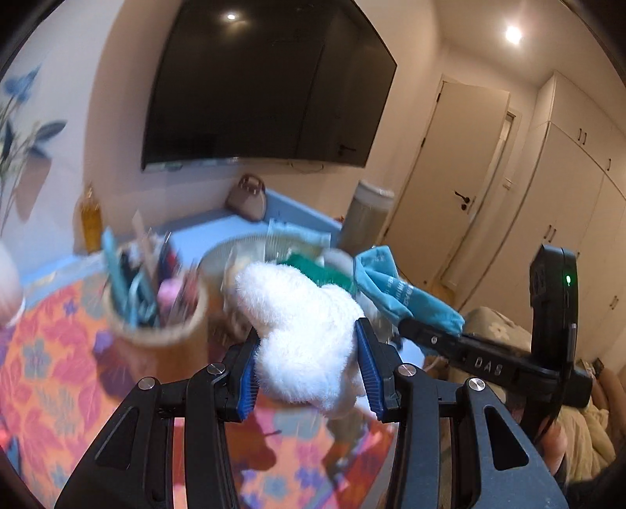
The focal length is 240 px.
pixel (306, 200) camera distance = 0.97 metres
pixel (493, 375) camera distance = 0.10 metres
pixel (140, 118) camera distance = 0.29 metres
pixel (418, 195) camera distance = 2.14 metres
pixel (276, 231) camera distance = 0.46 metres
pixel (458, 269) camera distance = 2.14 metres
